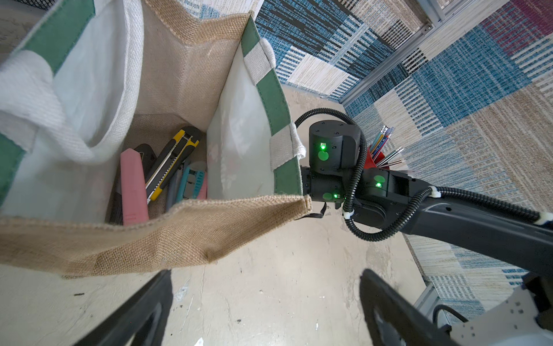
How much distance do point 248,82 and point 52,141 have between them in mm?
181

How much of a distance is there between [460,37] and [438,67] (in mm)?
87

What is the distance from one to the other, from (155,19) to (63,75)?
0.355ft

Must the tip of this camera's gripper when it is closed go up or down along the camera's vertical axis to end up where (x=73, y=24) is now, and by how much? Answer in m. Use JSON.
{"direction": "up", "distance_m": 0.141}

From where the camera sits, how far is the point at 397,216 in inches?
10.35

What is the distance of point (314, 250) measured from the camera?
443 mm

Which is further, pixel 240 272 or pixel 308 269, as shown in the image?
pixel 308 269

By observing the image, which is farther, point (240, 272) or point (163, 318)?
point (240, 272)

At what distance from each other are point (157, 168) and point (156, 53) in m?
0.155

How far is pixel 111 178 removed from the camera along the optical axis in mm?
270

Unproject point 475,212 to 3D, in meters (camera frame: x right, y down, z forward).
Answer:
(0.259, 0.051, 0.240)

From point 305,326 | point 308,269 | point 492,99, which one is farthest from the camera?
point 492,99

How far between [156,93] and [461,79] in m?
0.869

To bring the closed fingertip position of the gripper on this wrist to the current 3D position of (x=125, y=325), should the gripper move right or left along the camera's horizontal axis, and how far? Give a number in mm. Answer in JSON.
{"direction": "left", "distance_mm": 51}

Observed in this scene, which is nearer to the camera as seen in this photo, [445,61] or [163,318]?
[163,318]

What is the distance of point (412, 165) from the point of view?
2.392 ft

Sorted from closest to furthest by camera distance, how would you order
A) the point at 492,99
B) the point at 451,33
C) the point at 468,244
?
the point at 468,244 → the point at 492,99 → the point at 451,33

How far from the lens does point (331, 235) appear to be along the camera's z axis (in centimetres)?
49.6

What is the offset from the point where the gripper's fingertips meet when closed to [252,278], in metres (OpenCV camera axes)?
(-0.026, 0.133, 0.247)

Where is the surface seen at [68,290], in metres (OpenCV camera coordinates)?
(-0.228, 0.132, 0.222)

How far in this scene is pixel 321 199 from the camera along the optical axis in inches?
12.75

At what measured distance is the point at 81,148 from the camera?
0.416 feet

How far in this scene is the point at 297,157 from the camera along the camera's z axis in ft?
0.550

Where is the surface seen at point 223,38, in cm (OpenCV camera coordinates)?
(-5.2, -14.4, 23.0)

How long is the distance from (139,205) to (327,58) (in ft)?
2.205

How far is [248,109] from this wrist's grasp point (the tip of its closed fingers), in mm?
185

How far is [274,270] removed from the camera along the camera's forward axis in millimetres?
371
